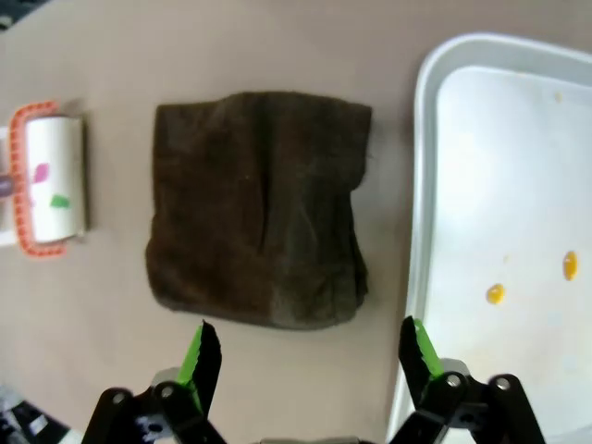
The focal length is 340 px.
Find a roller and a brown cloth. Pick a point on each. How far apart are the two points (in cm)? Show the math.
Roller: pixel (42, 179), depth ≈ 21.9 cm
Brown cloth: pixel (257, 171), depth ≈ 21.3 cm
Gap in the image plane ≈ 18.4 cm
Depth gap = 21.9 − 21.3 = 0.6 cm
Distance = √(gap in the image plane² + depth gap²) = √(18.4² + 0.6²) = 18.4 cm
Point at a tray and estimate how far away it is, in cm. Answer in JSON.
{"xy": [502, 187], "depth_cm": 19.7}
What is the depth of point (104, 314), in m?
0.30
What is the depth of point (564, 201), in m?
0.19
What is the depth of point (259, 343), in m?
0.26
